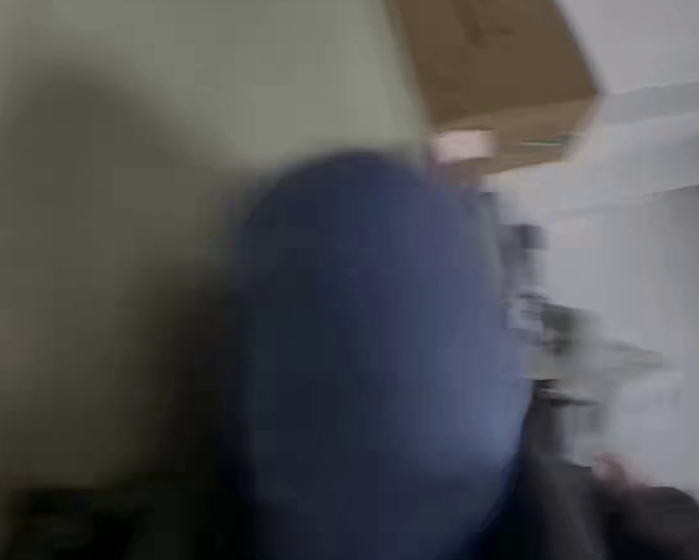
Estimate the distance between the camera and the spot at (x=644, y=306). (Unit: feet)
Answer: About 9.2 ft.
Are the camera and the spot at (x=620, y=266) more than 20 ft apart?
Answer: No.
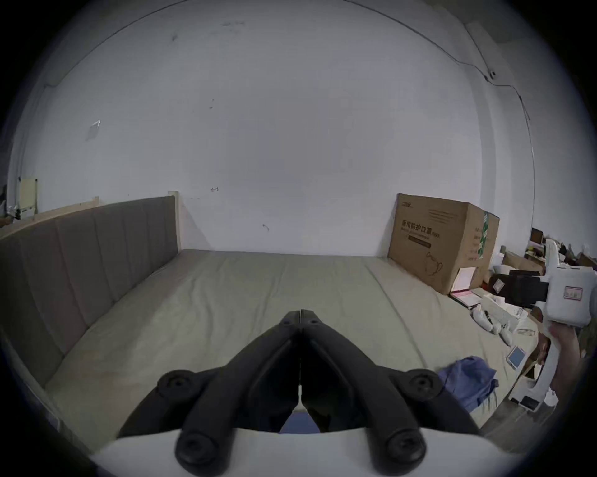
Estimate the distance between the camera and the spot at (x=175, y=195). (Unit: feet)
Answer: About 3.0 ft.
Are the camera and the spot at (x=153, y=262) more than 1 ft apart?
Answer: Yes.
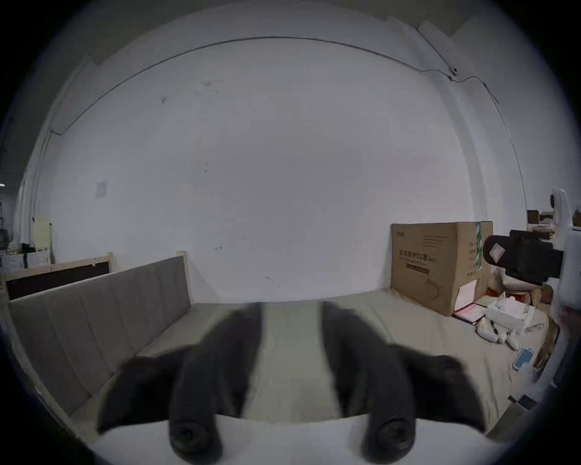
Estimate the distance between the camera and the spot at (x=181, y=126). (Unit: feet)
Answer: About 3.4 ft.
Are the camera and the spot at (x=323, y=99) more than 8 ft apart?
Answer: No.
